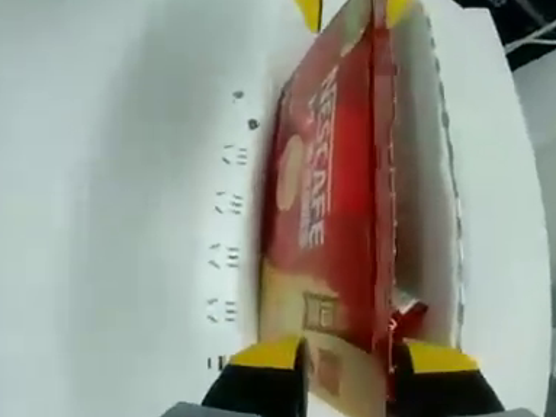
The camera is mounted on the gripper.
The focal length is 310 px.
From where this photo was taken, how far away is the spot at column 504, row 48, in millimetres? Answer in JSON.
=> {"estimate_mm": 1461}
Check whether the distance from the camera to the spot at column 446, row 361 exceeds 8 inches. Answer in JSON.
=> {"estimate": false}
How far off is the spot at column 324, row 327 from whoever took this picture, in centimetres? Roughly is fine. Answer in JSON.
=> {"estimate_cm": 13}
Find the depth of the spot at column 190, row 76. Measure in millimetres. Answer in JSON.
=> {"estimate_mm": 249}
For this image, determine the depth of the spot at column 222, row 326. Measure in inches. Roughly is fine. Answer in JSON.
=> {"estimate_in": 8}
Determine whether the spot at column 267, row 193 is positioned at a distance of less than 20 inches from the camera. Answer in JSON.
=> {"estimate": true}
